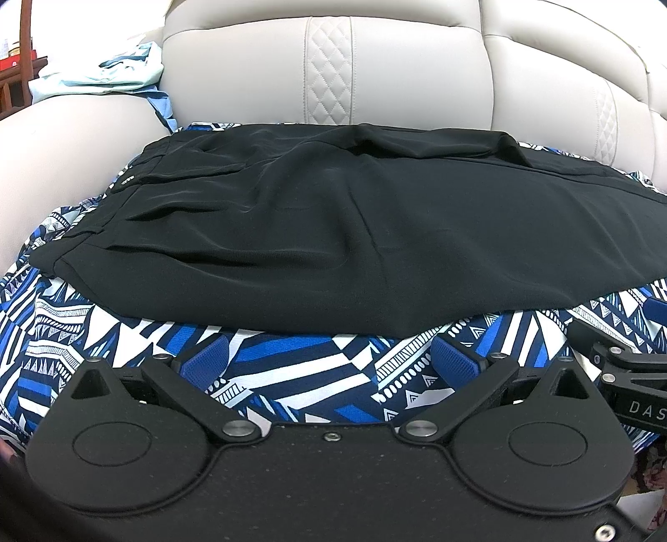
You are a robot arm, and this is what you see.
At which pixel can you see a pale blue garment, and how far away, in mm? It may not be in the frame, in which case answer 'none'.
(113, 75), 393mm
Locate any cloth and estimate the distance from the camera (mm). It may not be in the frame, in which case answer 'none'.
(317, 375), 134mm
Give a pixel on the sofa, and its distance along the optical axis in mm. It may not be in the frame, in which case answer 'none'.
(399, 71), 466mm
